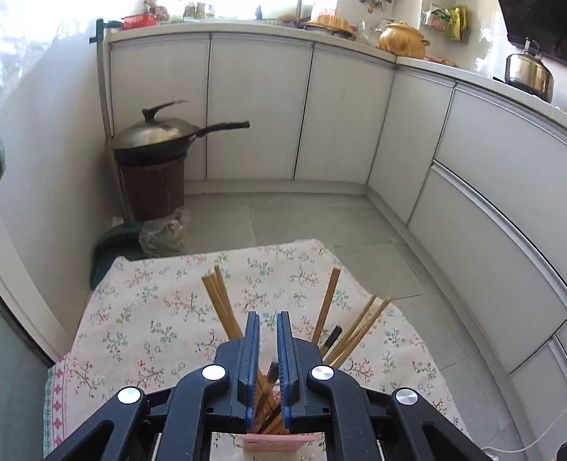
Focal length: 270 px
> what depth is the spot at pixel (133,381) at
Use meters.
~0.294 m.
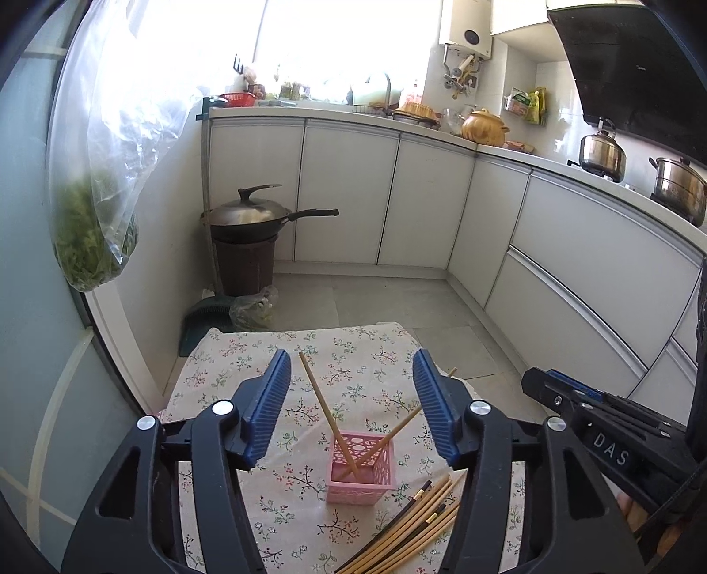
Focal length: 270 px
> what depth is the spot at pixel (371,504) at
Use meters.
~0.291 m.
